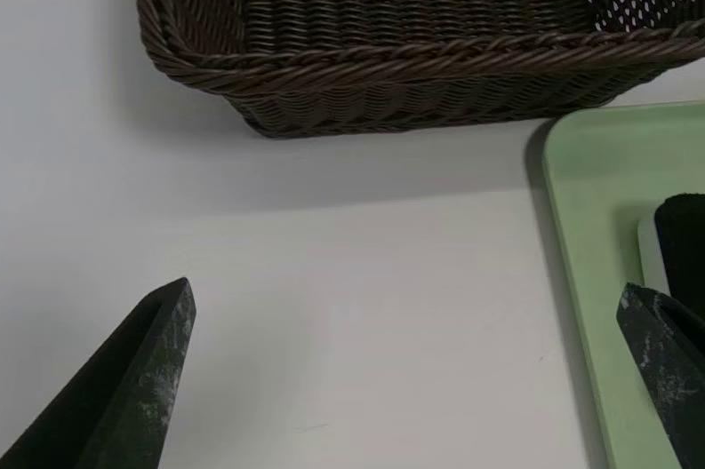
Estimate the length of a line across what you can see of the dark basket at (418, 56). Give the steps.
Actual size ≈ 25.3 cm
Edge pixels: (155, 65), (681, 65)
Size in the image = 681 - 155 = 526 px
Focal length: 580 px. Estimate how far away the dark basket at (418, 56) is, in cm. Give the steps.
Distance = focal length · actual size / size in the image = 580 · 25.3 / 526 = 27.9 cm
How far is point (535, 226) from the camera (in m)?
0.340
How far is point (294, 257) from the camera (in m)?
0.333
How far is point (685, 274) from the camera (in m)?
0.296
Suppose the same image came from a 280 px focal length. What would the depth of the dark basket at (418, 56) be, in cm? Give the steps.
Distance = focal length · actual size / size in the image = 280 · 25.3 / 526 = 13.5 cm
